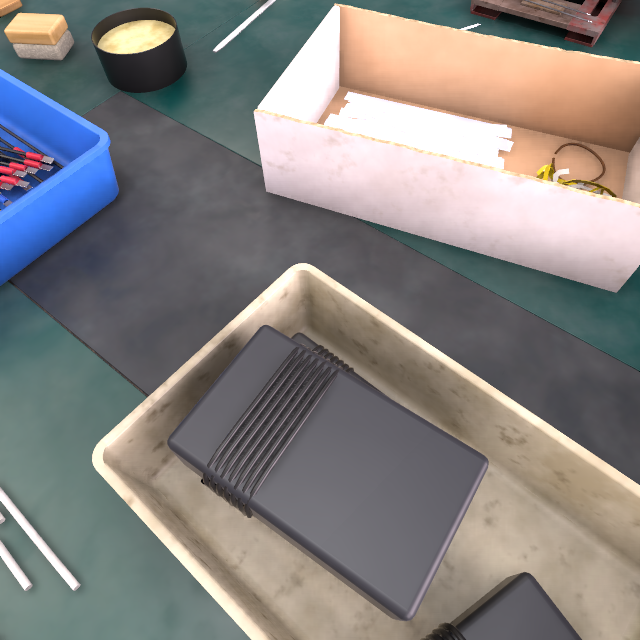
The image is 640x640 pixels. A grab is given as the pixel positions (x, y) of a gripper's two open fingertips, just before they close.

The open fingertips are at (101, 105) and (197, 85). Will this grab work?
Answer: No

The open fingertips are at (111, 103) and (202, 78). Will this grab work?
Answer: No

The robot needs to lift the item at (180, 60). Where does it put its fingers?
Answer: [[105, 85], [193, 62]]

